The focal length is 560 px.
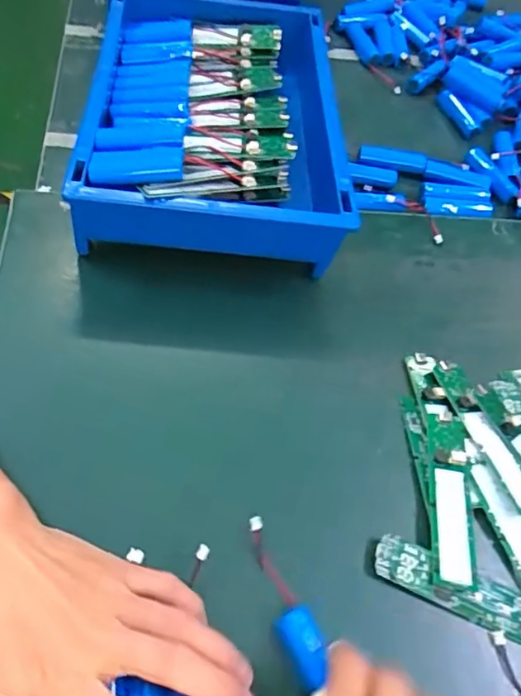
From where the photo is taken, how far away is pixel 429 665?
1.215ft

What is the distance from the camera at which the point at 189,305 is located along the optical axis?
468mm

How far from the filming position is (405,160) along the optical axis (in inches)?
22.55

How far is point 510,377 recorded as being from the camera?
0.470 m

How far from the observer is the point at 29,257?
17.37 inches

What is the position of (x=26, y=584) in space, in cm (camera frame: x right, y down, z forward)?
(-12.3, 12.1, 29.6)

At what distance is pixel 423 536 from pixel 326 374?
0.125 metres

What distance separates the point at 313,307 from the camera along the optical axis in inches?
18.75

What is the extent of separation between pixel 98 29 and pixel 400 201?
0.390 m

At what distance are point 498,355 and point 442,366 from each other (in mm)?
63

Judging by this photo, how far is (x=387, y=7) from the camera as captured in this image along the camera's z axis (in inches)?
27.10

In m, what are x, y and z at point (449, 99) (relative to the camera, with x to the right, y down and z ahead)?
(0.216, -0.289, 0.642)

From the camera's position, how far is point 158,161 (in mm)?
391

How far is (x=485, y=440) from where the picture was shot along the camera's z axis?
1.398ft

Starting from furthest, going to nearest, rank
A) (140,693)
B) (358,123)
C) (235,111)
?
(358,123) > (235,111) > (140,693)

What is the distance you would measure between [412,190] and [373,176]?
4.1 centimetres

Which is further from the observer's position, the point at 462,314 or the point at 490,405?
the point at 462,314

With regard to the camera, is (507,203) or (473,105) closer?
(507,203)

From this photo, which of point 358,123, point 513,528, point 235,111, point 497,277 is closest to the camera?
point 513,528

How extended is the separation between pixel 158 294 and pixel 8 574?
0.800 feet

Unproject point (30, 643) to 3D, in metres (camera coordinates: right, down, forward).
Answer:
(-0.116, 0.145, 0.287)

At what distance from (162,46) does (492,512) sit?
1.572 feet

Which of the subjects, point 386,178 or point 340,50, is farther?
point 340,50
